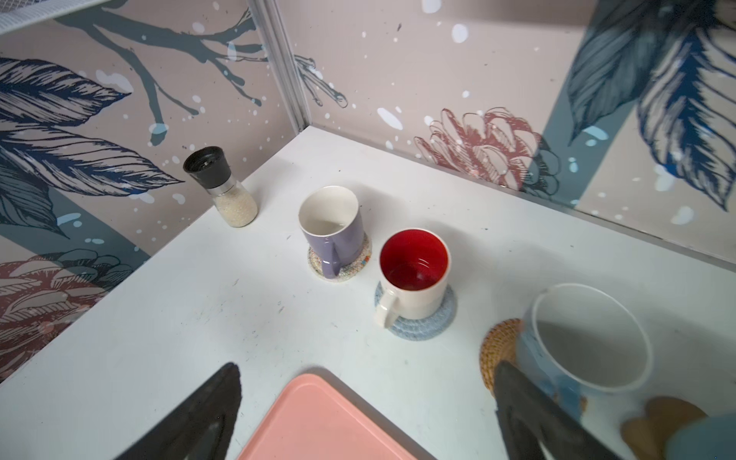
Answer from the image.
Question: Depth check: which is nearer the camera, point x=630, y=220 or point x=197, y=123?
Answer: Point x=630, y=220.

Question: Depth to point x=143, y=268, please. (Unit: cm) Round it.
Answer: 46 cm.

Question: So how far away from us is point x=198, y=125 in this picture, in cm? Round it.
Answer: 52 cm.

